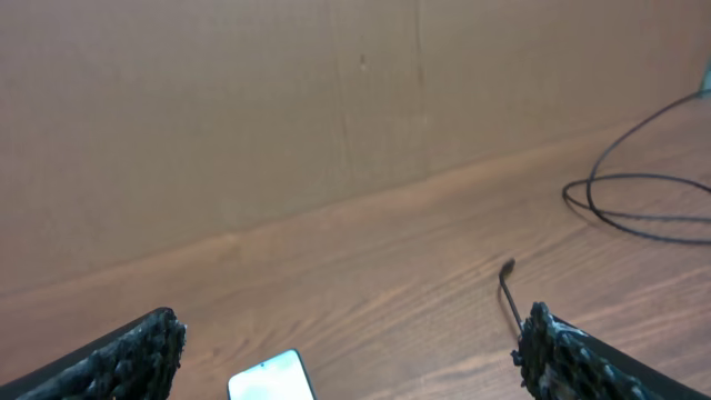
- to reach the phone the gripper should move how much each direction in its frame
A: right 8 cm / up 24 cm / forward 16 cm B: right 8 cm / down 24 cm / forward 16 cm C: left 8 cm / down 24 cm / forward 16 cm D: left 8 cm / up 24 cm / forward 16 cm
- C
